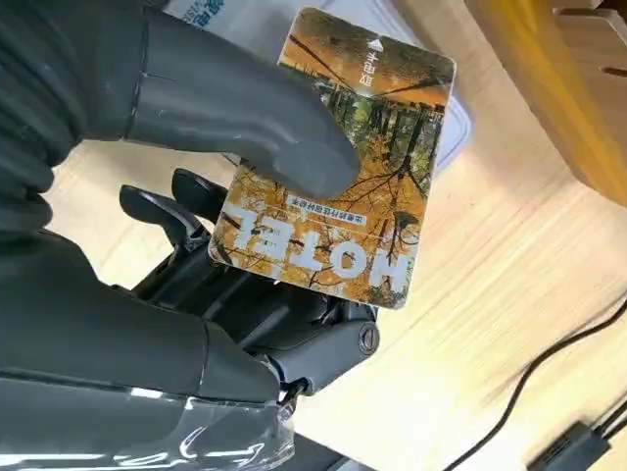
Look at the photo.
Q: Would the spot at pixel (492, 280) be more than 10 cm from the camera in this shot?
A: yep
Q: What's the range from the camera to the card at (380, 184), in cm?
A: 12.0 cm, roughly.
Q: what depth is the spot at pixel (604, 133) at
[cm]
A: Approximately 17.9 cm.
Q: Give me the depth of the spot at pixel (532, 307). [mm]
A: Close to 301 mm.
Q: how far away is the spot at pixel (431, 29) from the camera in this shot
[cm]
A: I'd estimate 20.6 cm.
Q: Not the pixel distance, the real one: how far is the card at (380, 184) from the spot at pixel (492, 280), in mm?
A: They're about 199 mm apart.
